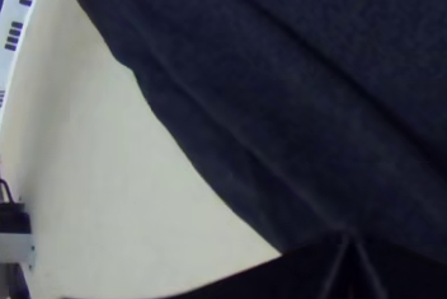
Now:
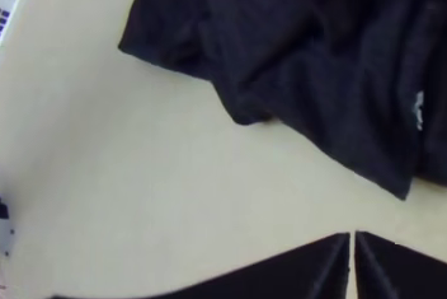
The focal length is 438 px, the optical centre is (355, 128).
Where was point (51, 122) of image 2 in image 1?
[62, 145]
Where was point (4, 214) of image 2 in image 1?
[26, 225]
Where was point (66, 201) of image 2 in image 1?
[76, 247]
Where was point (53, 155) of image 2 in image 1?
[65, 187]
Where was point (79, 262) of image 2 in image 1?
out of view
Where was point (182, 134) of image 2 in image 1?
[186, 235]
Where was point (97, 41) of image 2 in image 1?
[103, 58]
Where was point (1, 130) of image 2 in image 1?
[24, 128]
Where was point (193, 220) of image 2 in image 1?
out of view
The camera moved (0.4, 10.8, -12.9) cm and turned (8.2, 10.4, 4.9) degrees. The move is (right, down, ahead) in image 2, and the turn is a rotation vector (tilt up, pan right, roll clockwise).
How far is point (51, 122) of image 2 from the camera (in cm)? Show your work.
In image 1: (62, 145)
Lens distortion: too large to triangulate
Depth by eye: about 45.7 cm
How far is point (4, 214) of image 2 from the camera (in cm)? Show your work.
In image 1: (26, 225)
Lens distortion: too large to triangulate
Depth by eye: about 47.3 cm
